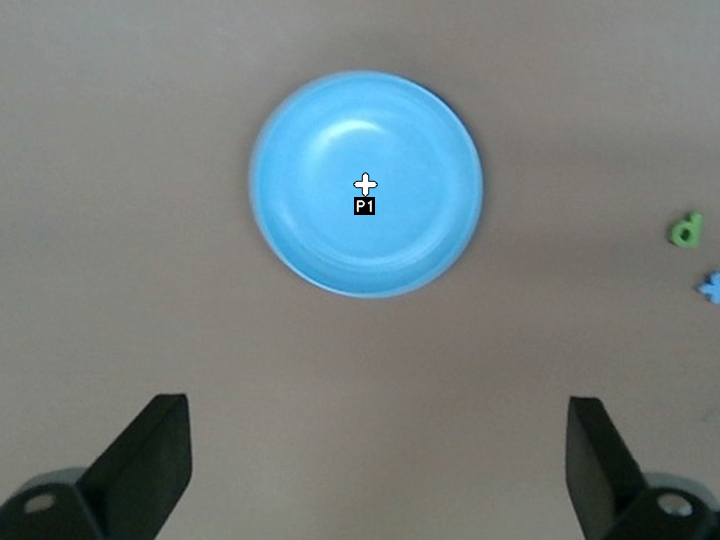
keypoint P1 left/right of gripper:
Left.
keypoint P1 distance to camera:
22.9 inches.
